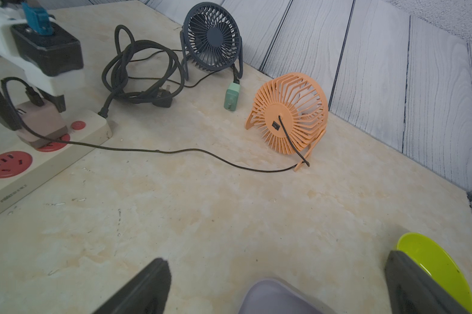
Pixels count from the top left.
Considering the pink plug adapter near (39,121) and the orange desk fan near (289,116), the object closer to the gripper's fingertips is the orange desk fan.
If the robot picked up the pink plug adapter near (39,121), it would carry it to the green plug near (232,98) by moving it to the right in the frame.
The gripper lines up with the cream power strip near (85,137) by moving to the left.
